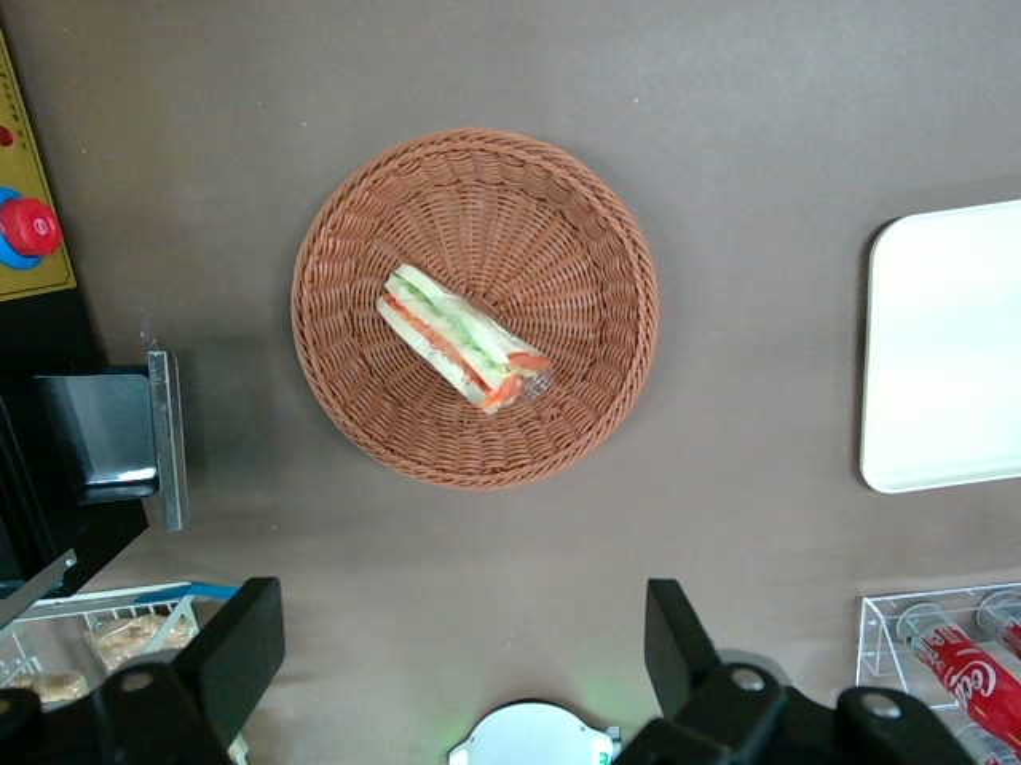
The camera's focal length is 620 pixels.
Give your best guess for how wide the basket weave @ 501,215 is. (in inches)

11.4

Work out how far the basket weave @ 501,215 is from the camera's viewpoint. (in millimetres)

506

